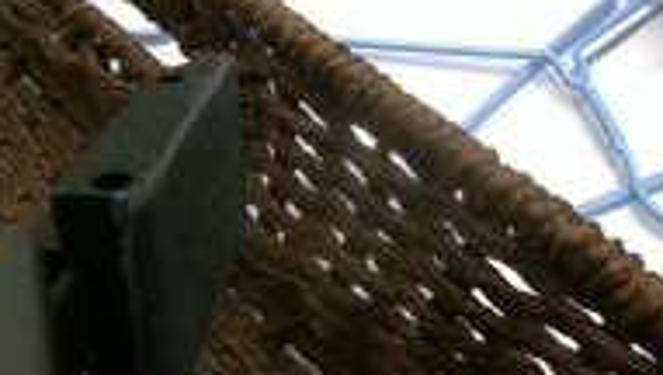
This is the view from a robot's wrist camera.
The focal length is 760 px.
The camera is separated from point (x=428, y=171) by 140mm.
Looking through the camera, point (x=210, y=98) is about 99mm away.
The real-world distance between point (x=220, y=116) and point (x=362, y=328) is approximately 95mm.
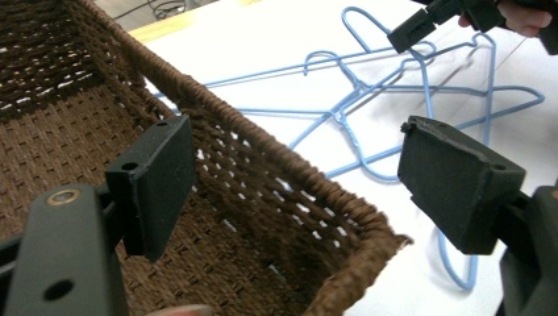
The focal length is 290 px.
The camera is separated from point (x=503, y=178) by 68mm.
Looking through the camera, point (x=394, y=290) is about 203mm away.
The real-world distance between point (x=394, y=290) and point (x=278, y=242) is approximately 98mm.
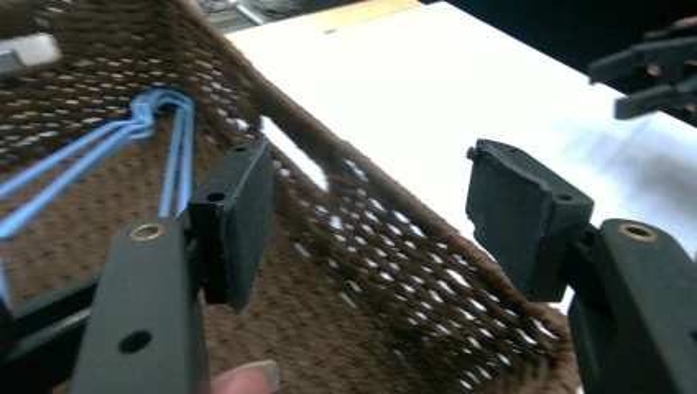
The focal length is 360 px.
The camera is separated from point (x=286, y=163) by 257mm.
Looking through the camera, point (x=373, y=135) is about 386mm away.
The real-world distance between point (x=273, y=230) and point (x=613, y=296) is approximately 247mm.
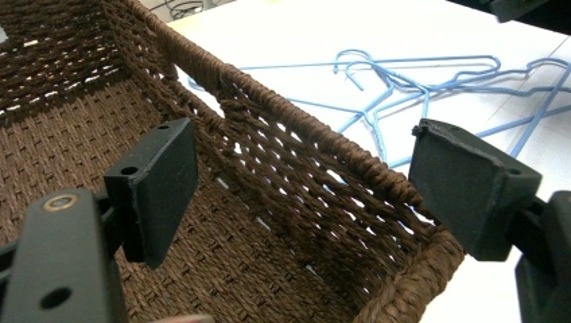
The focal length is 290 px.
The camera is separated from point (x=366, y=175) by 118mm.
Looking through the camera, point (x=465, y=295) is about 197mm away.
The real-world distance between point (x=366, y=175) and point (x=465, y=295) is approximately 147mm.
